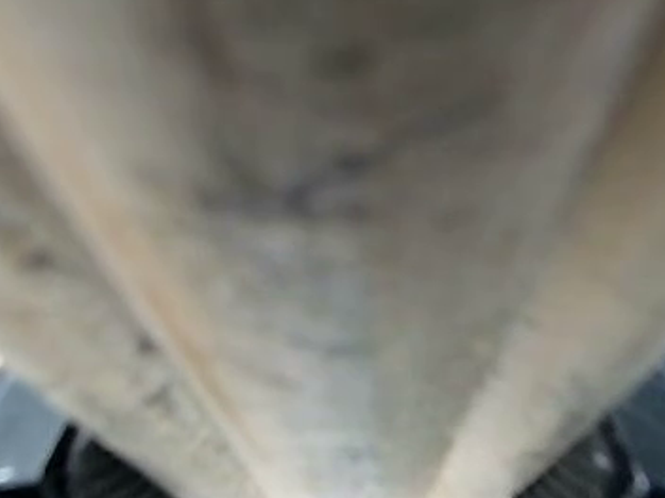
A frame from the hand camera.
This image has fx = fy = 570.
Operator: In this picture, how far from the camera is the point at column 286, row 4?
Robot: 3.3 centimetres
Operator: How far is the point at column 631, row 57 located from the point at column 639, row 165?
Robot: 0.8 centimetres
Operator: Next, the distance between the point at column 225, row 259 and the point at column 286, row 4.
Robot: 2.1 centimetres
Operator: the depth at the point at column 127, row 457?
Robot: 6.5 centimetres
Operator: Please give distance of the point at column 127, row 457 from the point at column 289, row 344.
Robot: 2.6 centimetres
